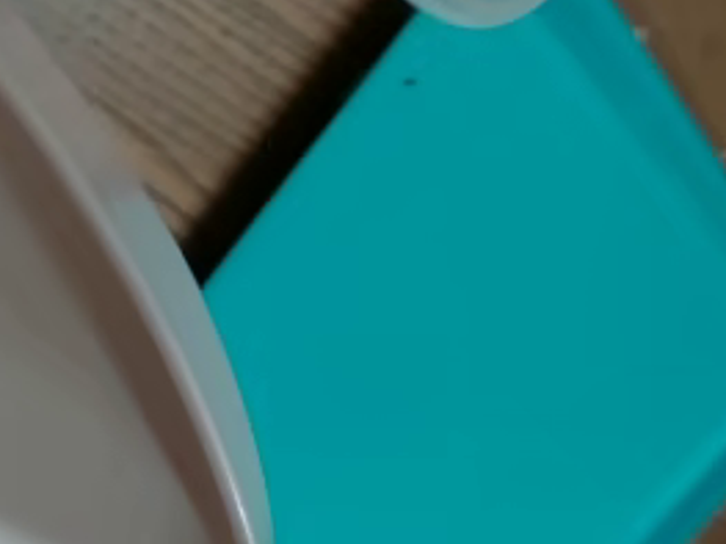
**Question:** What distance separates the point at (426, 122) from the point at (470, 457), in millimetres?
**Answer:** 172

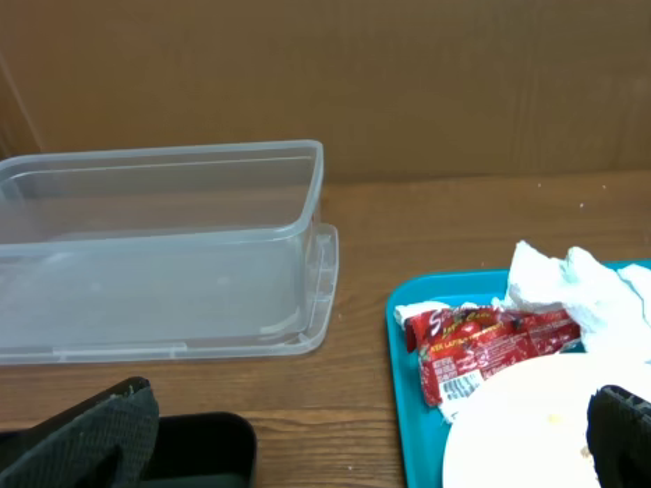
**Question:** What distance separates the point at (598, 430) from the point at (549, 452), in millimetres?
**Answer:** 188

